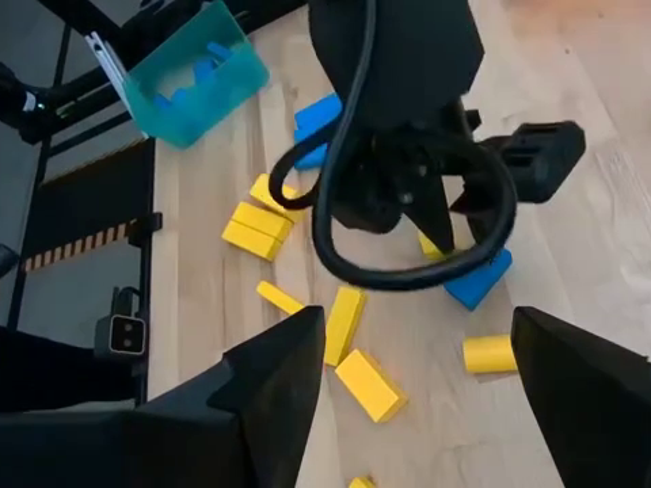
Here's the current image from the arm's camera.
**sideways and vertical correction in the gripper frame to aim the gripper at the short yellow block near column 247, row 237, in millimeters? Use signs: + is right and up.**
-167, -113

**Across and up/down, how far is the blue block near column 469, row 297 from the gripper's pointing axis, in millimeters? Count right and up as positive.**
64, -119

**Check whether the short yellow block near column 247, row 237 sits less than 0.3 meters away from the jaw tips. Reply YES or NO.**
NO

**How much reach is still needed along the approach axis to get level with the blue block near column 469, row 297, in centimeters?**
24.3

